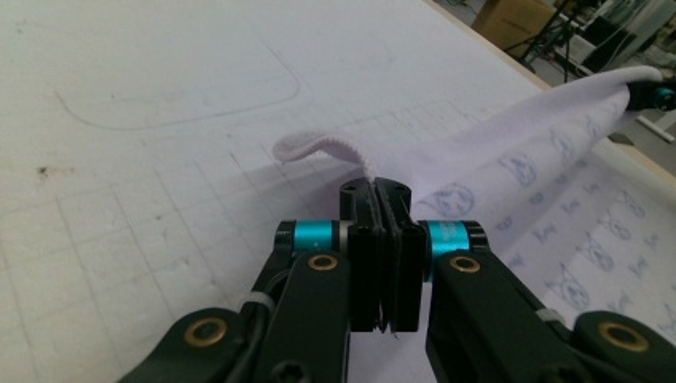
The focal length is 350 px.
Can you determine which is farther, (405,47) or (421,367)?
(405,47)

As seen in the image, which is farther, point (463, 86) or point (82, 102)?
point (463, 86)

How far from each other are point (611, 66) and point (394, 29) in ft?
10.952

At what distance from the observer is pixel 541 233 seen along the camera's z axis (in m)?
0.239

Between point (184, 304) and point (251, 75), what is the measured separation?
16.8cm

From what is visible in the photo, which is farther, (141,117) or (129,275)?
(141,117)

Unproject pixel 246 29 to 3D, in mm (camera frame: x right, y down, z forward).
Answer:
(-76, -134, 285)

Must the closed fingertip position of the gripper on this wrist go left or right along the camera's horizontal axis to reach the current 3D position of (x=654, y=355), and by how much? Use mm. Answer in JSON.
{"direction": "right", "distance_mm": 37}

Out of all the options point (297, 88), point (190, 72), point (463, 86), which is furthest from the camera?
point (463, 86)

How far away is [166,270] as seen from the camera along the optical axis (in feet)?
0.455

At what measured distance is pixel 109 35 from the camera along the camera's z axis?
22.2 cm

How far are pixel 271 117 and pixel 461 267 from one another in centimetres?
17.8

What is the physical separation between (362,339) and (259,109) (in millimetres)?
152

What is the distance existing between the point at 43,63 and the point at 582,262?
35.1 cm

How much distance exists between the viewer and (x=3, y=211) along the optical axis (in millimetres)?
133

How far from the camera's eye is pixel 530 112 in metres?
0.231

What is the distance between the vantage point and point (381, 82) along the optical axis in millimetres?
304

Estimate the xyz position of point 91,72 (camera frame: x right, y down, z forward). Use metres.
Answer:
(-0.140, -0.068, 0.195)

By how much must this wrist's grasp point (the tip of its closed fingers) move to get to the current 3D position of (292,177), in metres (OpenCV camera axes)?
(-0.035, -0.015, 0.082)

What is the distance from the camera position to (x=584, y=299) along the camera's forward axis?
0.211 metres

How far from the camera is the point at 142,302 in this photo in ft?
0.421

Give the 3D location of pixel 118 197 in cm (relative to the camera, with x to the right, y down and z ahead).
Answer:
(-9.7, 0.3, 15.2)

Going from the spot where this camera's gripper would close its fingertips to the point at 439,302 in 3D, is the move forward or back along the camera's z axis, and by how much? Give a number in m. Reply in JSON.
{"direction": "back", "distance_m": 0.042}

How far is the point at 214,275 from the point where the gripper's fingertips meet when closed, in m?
0.074

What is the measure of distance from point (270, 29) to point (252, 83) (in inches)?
3.43

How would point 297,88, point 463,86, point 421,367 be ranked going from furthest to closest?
point 463,86
point 297,88
point 421,367

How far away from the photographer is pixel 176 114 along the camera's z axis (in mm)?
196
